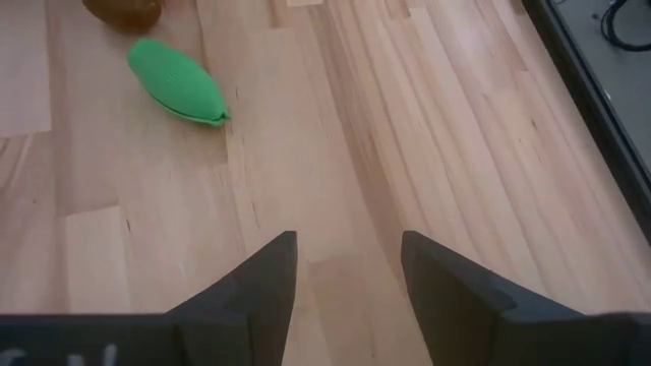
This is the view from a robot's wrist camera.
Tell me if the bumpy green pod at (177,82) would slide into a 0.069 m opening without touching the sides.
Yes
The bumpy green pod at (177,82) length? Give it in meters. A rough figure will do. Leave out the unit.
0.09
